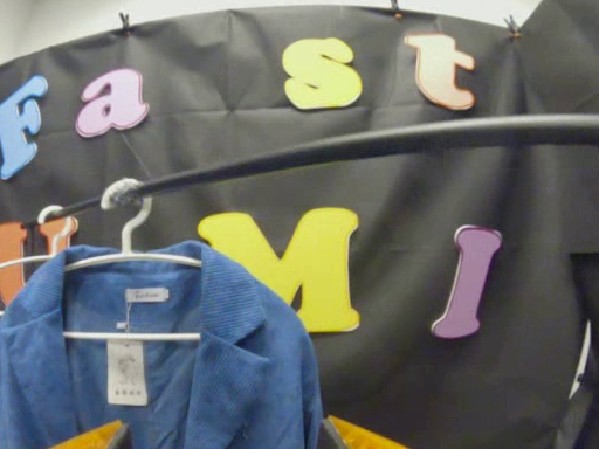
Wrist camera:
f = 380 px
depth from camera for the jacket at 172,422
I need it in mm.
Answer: 360mm or so.
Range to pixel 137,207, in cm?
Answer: I'd say 81cm.
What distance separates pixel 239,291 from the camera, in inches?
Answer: Pixel 239,291 sits about 14in away.
